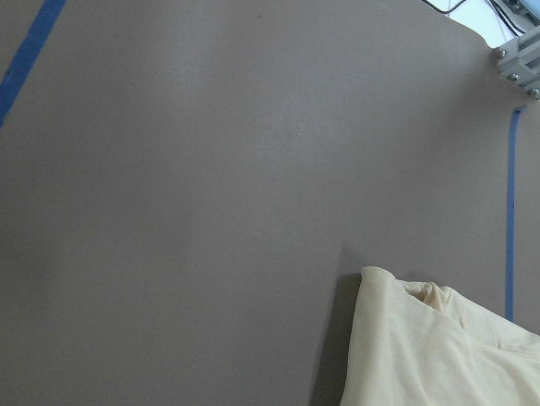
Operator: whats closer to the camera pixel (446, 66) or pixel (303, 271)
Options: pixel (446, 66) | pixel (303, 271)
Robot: pixel (303, 271)
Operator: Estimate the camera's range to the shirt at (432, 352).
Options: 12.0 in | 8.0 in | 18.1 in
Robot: 12.0 in
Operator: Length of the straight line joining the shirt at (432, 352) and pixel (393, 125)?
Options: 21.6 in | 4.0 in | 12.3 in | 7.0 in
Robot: 7.0 in
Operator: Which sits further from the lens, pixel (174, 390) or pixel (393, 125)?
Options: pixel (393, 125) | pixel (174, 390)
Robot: pixel (393, 125)
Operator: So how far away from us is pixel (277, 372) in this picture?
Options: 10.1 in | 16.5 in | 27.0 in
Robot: 10.1 in
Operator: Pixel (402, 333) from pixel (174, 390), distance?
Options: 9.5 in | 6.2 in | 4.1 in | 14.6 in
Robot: 6.2 in
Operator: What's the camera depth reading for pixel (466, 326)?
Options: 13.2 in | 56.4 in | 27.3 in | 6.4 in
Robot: 13.2 in
